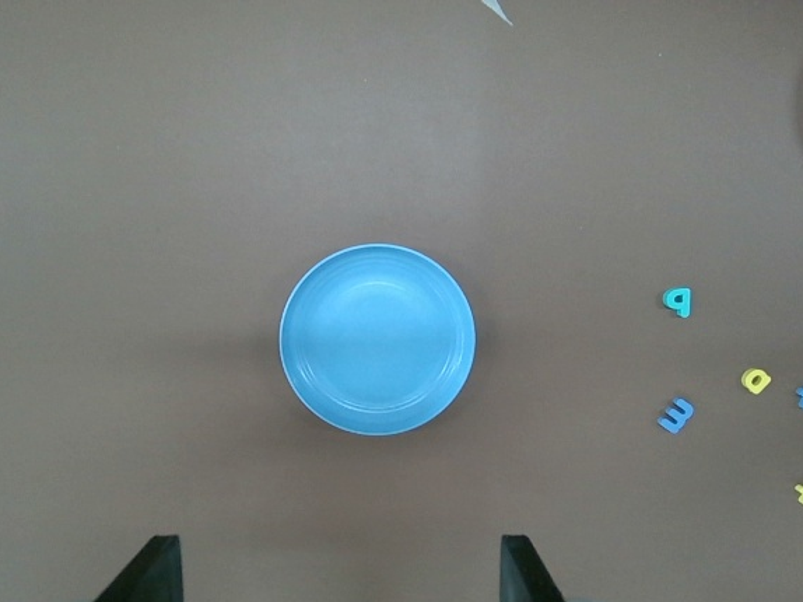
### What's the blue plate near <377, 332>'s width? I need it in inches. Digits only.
7.7

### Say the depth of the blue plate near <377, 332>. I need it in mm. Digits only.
564

